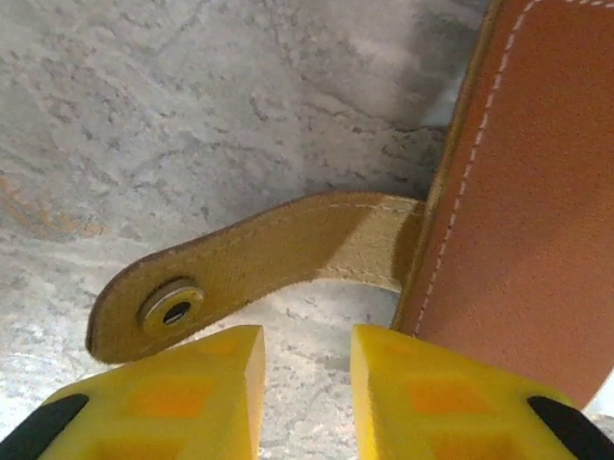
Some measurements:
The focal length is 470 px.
Current distance from fingertips to the strap at (272, 251)? Answer: 0.023 m.
